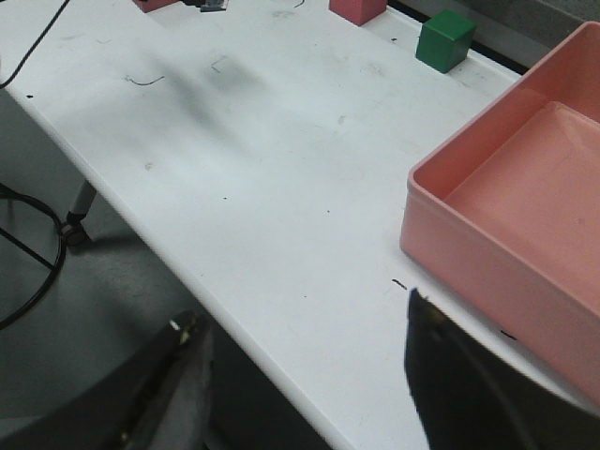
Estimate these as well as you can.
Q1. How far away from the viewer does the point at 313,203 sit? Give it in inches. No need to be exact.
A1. ~19 inches

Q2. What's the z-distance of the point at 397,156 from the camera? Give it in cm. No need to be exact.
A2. ~51 centimetres

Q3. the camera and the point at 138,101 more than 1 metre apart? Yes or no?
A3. no

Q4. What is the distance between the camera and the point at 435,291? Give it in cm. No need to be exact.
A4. ~42 centimetres

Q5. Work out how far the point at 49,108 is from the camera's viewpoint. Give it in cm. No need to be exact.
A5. ~55 centimetres

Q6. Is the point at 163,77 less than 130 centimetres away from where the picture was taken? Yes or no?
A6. yes

